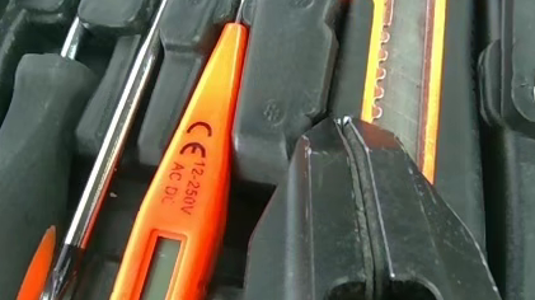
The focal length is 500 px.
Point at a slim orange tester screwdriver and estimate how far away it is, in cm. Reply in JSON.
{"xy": [170, 223], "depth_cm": 9.9}
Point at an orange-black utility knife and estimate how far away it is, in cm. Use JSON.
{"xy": [412, 46], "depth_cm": 11.1}
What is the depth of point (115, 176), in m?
0.113
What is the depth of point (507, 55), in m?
0.100
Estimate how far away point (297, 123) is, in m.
0.103
